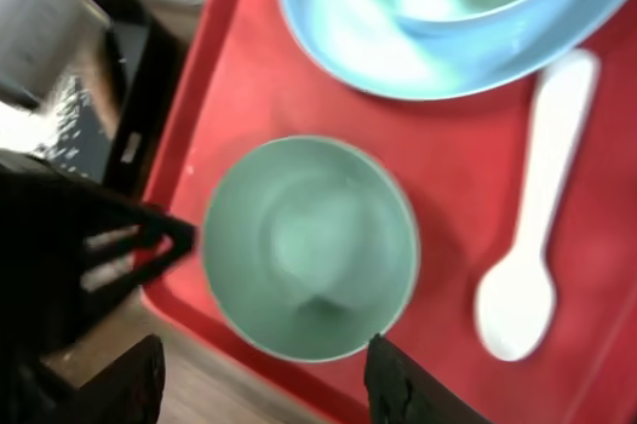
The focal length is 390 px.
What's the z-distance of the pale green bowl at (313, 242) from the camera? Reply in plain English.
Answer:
The pale green bowl at (313, 242) appears at a camera distance of 25.0 centimetres.
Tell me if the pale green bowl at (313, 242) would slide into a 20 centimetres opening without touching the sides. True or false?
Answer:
true
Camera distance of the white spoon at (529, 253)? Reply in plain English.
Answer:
The camera sees the white spoon at (529, 253) at a depth of 19.7 centimetres.
